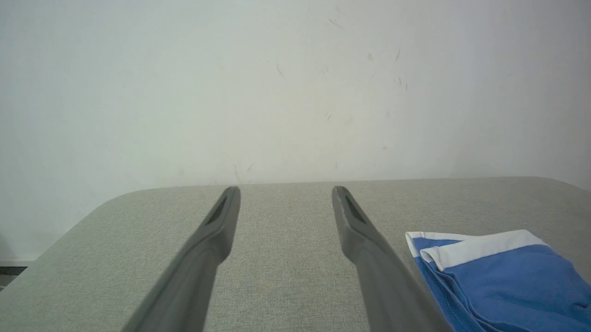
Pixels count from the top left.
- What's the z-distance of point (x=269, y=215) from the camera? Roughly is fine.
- Around 362 mm.
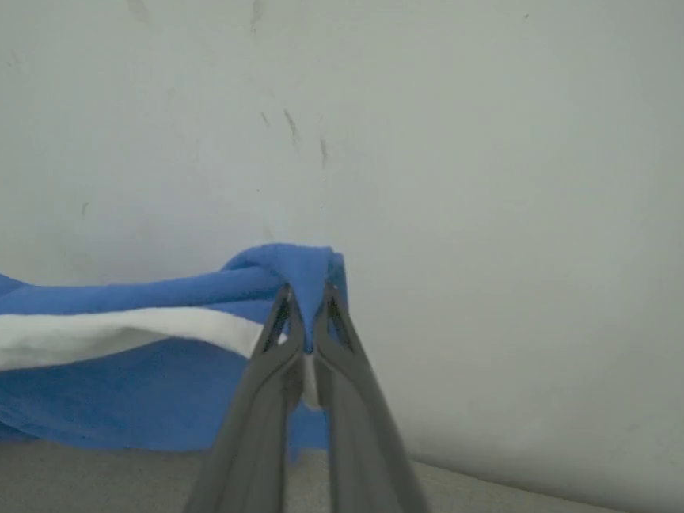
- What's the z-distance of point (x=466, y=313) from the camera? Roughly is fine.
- Around 266 mm.
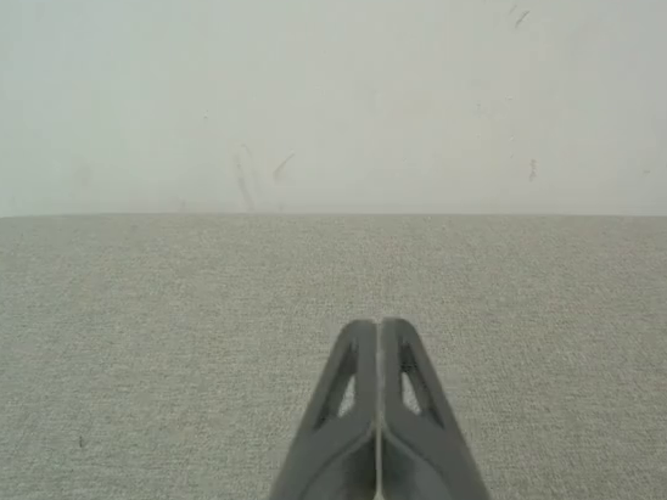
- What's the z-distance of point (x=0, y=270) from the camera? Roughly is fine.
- Around 388 mm.
